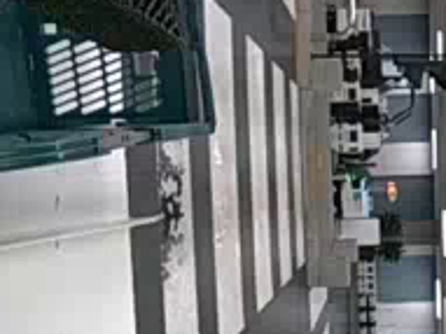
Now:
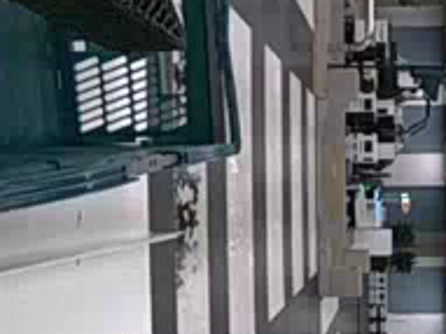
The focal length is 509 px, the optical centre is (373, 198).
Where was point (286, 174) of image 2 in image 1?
[270, 164]
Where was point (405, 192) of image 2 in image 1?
[391, 181]
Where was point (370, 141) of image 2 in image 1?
[355, 131]
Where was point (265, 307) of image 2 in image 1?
[253, 297]
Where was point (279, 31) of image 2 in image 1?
[260, 22]
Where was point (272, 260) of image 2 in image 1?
[259, 251]
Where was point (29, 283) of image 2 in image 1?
[7, 265]
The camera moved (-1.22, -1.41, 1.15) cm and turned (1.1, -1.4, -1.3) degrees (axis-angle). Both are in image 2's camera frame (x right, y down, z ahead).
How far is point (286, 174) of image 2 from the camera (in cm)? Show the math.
Match in image 1: (270, 164)
Lens distortion: small
With the camera's turn undone = (270, 164) rotated by (-1.1, 1.4, 1.3) degrees = (284, 172)
Parallax in x = 284 - 286 = -2 px, too small to triangulate
Depth ≈ 475.6 cm
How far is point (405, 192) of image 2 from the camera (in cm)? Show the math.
Match in image 1: (391, 181)
Lens distortion: small
With the camera's turn undone = (391, 181) rotated by (-1.1, 1.4, 1.3) degrees = (404, 191)
Parallax in x = 404 - 405 = -1 px, too small to triangulate
Depth ≈ 1409.4 cm
